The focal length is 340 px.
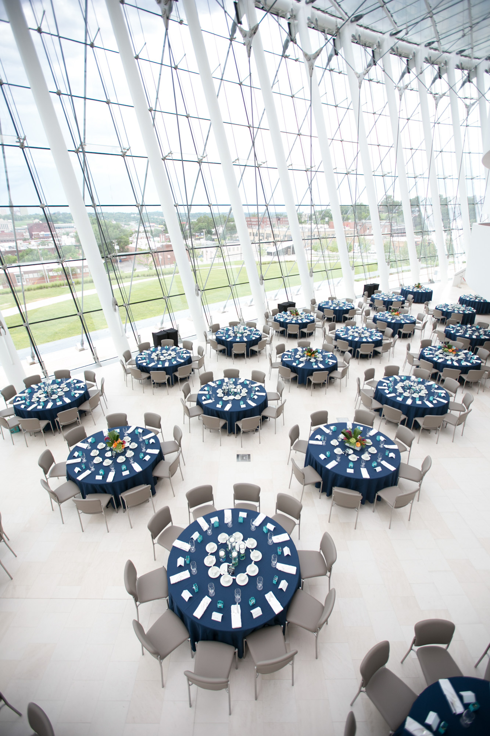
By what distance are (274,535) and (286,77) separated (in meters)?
22.9

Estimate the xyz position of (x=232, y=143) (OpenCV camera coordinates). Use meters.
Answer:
(-0.64, -11.15, 16.73)

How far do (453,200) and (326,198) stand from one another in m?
15.1

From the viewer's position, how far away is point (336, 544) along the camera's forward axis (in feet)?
20.6

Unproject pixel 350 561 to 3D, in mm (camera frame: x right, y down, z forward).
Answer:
(1861, 3412, 5953)

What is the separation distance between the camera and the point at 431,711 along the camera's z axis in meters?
3.52

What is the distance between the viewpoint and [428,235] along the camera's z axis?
89.7ft

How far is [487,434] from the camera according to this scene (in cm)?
956

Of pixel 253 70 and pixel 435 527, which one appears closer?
pixel 435 527

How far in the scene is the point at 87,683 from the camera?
4465 mm

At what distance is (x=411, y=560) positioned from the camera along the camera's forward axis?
5.98 meters

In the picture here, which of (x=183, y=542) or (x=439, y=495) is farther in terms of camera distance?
(x=439, y=495)

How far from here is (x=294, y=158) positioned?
757 inches

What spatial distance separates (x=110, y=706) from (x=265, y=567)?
2.50 meters

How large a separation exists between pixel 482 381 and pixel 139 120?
16.3 metres

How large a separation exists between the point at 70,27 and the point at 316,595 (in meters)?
18.5

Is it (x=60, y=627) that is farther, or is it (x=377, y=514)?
(x=377, y=514)

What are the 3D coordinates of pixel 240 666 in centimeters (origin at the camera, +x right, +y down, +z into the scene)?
(-6, 404, 455)

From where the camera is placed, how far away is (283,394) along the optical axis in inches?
456

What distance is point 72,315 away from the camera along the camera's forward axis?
43.4 ft

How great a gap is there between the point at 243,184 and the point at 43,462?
1583 cm

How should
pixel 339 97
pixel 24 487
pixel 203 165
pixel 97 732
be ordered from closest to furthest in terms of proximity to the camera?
pixel 97 732 < pixel 24 487 < pixel 203 165 < pixel 339 97

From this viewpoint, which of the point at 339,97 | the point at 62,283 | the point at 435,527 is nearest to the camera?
the point at 435,527
